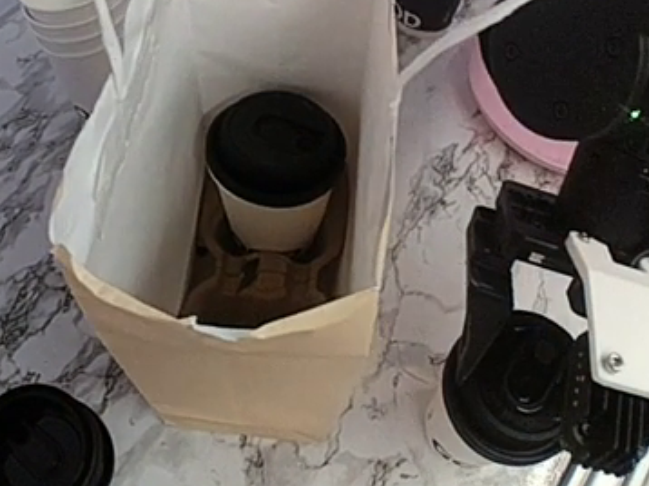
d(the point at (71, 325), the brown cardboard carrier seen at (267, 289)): 15.5 centimeters.
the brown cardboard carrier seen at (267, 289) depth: 42.1 centimeters.
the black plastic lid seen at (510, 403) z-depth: 31.2 centimeters.
